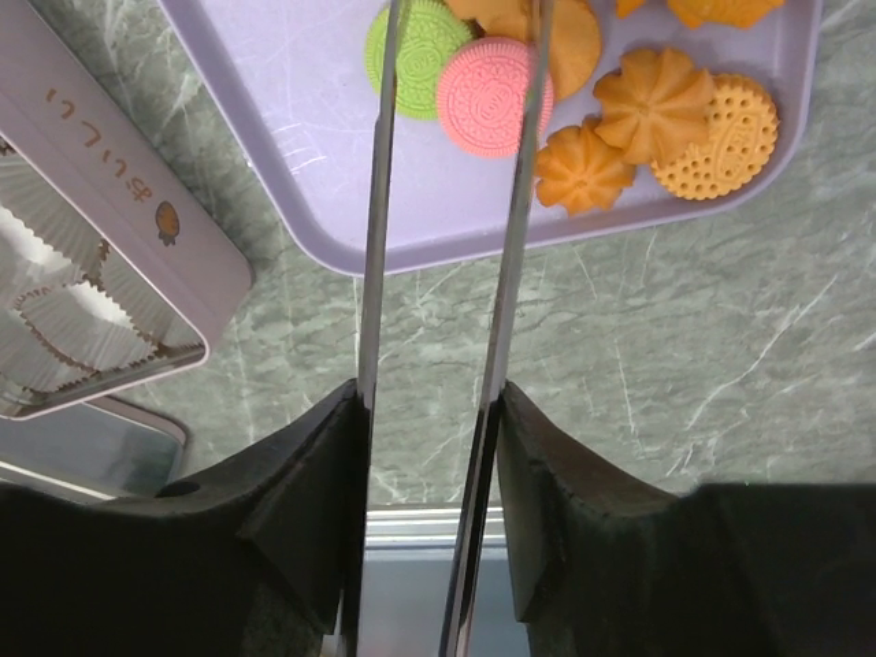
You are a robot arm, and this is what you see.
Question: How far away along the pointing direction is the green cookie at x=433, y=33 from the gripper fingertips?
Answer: 12.4 cm from the fingertips.

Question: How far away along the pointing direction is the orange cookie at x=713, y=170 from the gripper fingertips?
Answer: 10.5 cm from the fingertips.

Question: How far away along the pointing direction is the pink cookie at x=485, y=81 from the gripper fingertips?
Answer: 11.3 cm from the fingertips.

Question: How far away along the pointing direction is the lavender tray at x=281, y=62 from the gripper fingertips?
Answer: 13.7 cm from the fingertips.

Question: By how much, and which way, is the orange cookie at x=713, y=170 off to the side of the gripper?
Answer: Best guess: 11.1 cm to the right.

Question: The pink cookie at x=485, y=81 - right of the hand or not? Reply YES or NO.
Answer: YES

